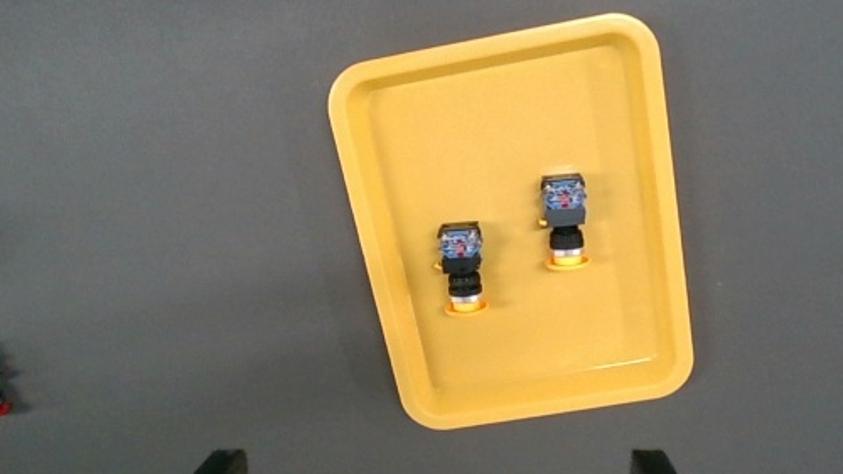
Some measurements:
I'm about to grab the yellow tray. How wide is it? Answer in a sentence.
The width across the yellow tray works out to 10.5 in.
